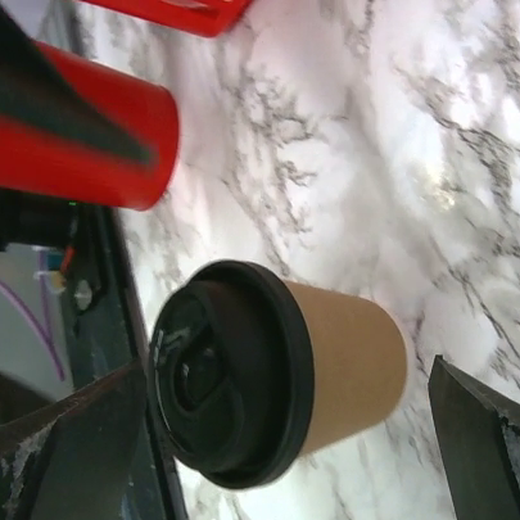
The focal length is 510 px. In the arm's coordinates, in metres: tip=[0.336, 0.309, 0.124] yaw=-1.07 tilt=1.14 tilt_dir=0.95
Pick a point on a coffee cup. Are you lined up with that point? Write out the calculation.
Coffee cup: at (272, 369)
Spot straight below the gripper: (458, 368)
Error right in the picture ~ -0.018 m
Error up in the picture ~ 0.002 m
Picture right, in the arm's axes = (cos(yaw), sin(yaw)) = (cos(-1.07), sin(-1.07)) = (0.480, -0.877)
Picture up, in the arm's axes = (-sin(yaw), cos(yaw)) = (0.877, 0.480)
Move = error right * picture right + error up * picture up = -0.018 * (0.480, -0.877) + 0.002 * (0.877, 0.480) = (-0.007, 0.017) m
Target = tip + move = (0.336, 0.309) + (-0.007, 0.017) = (0.329, 0.326) m
Distance to move = sqrt((-0.007)**2 + 0.017**2) = 0.018 m
Lined up (within 0.02 m)? 0.018 < 0.02, so yes
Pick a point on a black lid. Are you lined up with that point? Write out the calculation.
Black lid: at (230, 353)
Spot straight below the gripper: (458, 368)
Error right in the picture ~ -0.026 m
Error up in the picture ~ 0.007 m
Picture right, in the arm's axes = (cos(yaw), sin(yaw)) = (cos(-1.07), sin(-1.07)) = (0.480, -0.877)
Picture up, in the arm's axes = (-sin(yaw), cos(yaw)) = (0.877, 0.480)
Move = error right * picture right + error up * picture up = -0.026 * (0.480, -0.877) + 0.007 * (0.877, 0.480) = (-0.006, 0.026) m
Target = tip + move = (0.336, 0.309) + (-0.006, 0.026) = (0.330, 0.335) m
Distance to move = sqrt((-0.006)**2 + 0.026**2) = 0.027 m
Lined up (within 0.02 m)? 0.027 >= 0.02, so no
